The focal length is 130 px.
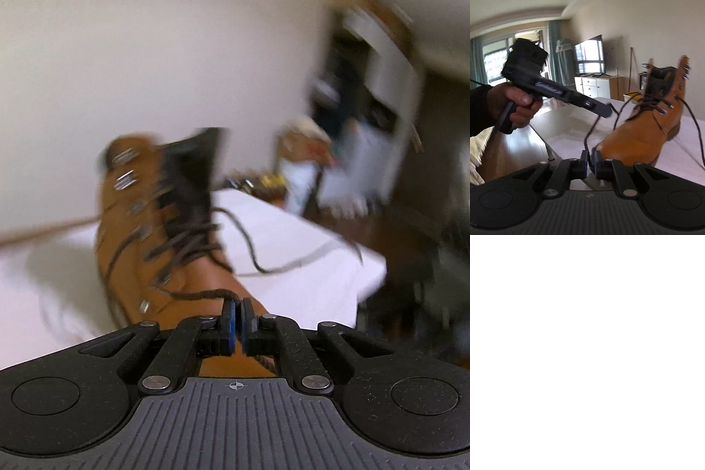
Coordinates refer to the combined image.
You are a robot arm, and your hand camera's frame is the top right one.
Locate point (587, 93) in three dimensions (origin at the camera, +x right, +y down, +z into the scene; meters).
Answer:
(-0.006, -0.489, 2.766)

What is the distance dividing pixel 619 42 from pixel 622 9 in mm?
595

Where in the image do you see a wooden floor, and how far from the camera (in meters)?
(517, 144), 1.619 meters

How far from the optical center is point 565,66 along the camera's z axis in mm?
3291

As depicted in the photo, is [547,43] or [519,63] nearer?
[519,63]

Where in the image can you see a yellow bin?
(631, 95)

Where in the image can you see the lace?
(590, 133)

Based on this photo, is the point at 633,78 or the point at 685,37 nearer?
the point at 685,37

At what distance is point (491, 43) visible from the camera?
8.711 ft

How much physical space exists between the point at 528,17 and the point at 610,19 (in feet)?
6.92

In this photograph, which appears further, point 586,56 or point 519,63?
point 586,56

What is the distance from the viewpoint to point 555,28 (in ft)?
10.20

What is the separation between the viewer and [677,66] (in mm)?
1251

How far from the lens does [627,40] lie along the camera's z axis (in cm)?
177.7

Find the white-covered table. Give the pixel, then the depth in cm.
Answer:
(689, 144), 28.4 cm

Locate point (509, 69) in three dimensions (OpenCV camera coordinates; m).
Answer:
(-0.133, -0.083, 0.190)

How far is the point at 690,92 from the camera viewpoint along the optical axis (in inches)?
46.82

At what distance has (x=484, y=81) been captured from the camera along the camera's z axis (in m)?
2.78

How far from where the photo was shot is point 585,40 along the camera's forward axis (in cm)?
275.8

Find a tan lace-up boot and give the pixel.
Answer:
(640, 137)

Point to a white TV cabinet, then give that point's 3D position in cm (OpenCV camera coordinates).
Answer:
[595,87], at (14.2, -55.6, 241.2)

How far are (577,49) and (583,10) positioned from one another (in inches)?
40.88

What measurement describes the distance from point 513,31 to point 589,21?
6.915 feet
